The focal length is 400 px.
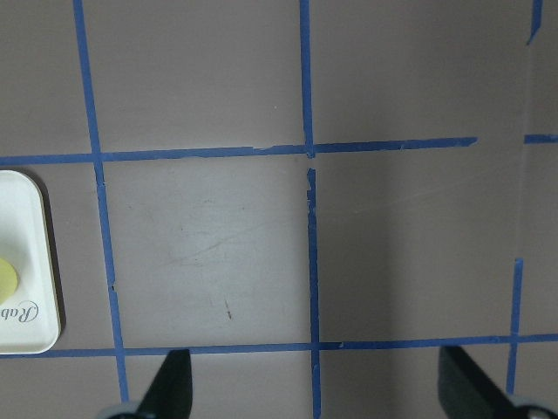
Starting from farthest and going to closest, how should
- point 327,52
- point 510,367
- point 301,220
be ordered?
point 510,367 > point 301,220 > point 327,52

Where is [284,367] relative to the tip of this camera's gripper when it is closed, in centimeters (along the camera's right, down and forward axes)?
(-0.8, 13.6, 34.3)

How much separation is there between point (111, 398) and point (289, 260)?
0.292 metres

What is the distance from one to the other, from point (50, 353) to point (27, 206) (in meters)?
0.186

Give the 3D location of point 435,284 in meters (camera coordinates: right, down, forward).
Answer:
(0.183, 0.087, 0.481)

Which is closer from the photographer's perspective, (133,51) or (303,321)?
(133,51)

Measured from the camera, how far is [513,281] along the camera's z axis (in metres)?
0.480

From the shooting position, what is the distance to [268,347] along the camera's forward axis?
499 millimetres

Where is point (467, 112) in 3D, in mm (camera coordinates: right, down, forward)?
(205, -109, 444)

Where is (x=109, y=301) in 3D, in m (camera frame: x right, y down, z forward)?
(-0.208, 0.109, 0.489)

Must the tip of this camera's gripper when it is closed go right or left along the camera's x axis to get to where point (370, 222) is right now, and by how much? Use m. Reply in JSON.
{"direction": "right", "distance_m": 0.091}

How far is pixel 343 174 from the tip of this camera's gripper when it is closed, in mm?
319

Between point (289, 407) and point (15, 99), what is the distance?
486 mm

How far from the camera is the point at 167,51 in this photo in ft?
1.427

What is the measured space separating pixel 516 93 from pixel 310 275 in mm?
304

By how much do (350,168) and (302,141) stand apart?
2.43 inches

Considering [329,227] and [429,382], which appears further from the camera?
[429,382]

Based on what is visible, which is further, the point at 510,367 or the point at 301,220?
the point at 510,367

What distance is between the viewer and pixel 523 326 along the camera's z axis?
49.0 centimetres

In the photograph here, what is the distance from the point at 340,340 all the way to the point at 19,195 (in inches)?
16.27

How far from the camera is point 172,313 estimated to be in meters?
0.491

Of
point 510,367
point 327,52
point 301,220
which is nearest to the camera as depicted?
point 327,52

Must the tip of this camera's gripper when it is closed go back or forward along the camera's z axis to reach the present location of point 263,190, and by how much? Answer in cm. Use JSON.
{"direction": "forward", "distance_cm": 30.2}

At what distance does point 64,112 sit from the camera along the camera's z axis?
0.448m

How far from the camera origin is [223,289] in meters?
0.485

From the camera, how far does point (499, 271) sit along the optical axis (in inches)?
18.79

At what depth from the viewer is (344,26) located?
42.8 cm
